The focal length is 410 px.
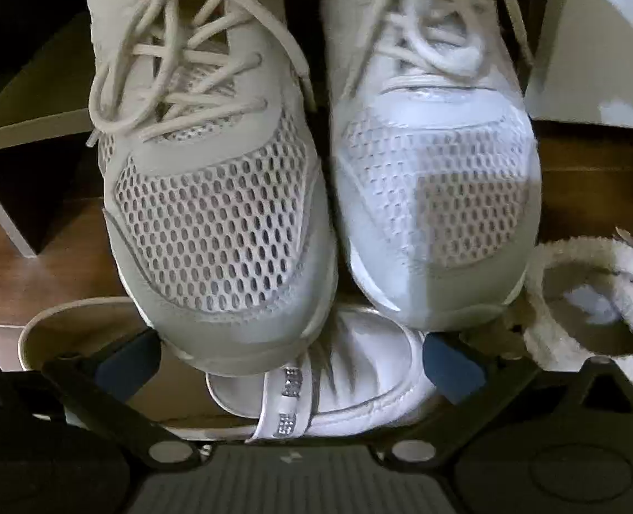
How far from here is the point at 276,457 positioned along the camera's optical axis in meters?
0.062

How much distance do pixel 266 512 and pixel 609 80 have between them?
10.15 inches

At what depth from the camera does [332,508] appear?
0.052 metres

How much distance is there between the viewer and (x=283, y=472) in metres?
0.059

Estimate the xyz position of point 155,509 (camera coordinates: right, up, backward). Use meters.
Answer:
(-0.023, -0.037, -0.048)

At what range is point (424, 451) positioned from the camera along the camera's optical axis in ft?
0.211

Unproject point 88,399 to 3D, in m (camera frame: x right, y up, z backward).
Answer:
(-0.048, -0.031, -0.074)

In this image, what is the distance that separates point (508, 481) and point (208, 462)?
1.91 inches

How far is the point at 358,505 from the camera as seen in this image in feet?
0.172

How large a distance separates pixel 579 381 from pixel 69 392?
4.51 inches

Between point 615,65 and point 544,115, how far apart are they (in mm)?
58

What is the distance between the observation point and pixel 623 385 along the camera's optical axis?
74 mm

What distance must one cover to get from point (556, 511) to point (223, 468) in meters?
0.053

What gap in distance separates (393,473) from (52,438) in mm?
59

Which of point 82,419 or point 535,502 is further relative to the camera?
point 82,419

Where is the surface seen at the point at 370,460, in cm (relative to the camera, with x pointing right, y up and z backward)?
(0.9, -3.4, -6.2)

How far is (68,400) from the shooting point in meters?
0.073

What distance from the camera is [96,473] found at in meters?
0.052

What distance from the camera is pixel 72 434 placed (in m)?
0.060
